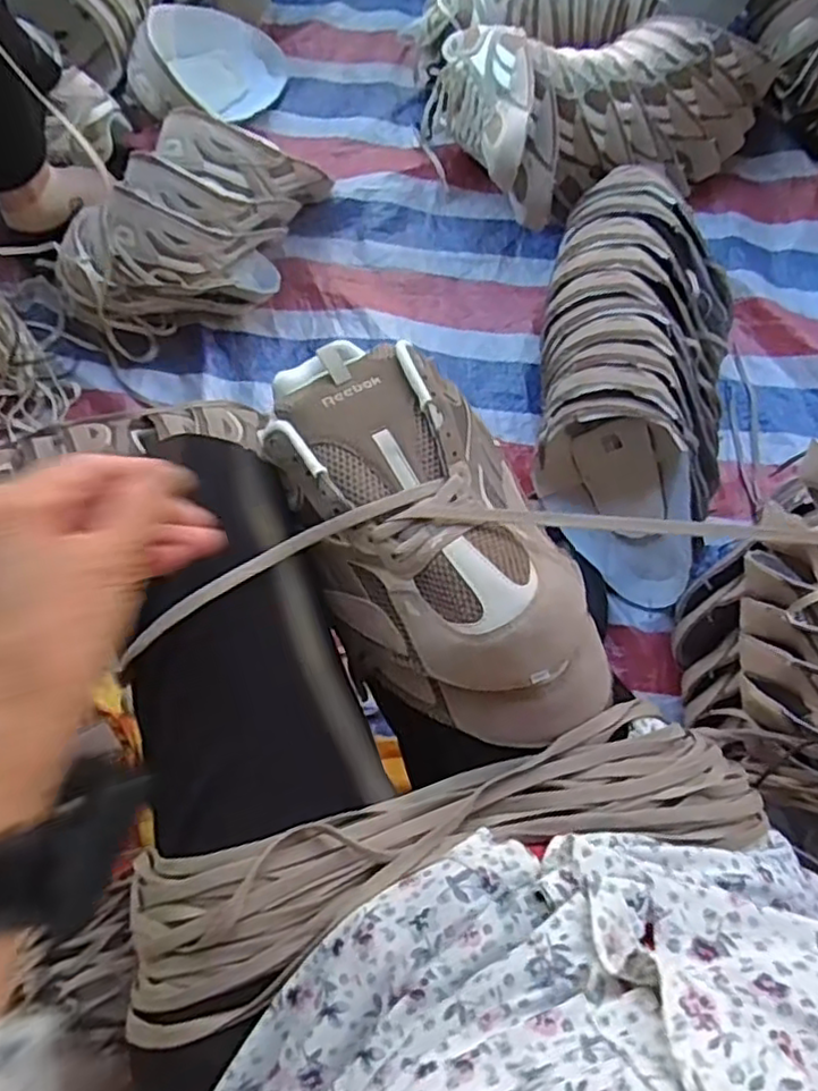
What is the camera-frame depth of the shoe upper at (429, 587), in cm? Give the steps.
Edge pixels: (311, 358), (551, 744)
Real size across the line of sight ≈ 26.8 cm
Size in pixels = √((551 − 311)² + (744 − 358)²) = 455 px
Focal length ≈ 730 px
Distance from the camera = focal length × real size / size in pixels = 730 × 26.8 / 455 = 43.0 cm
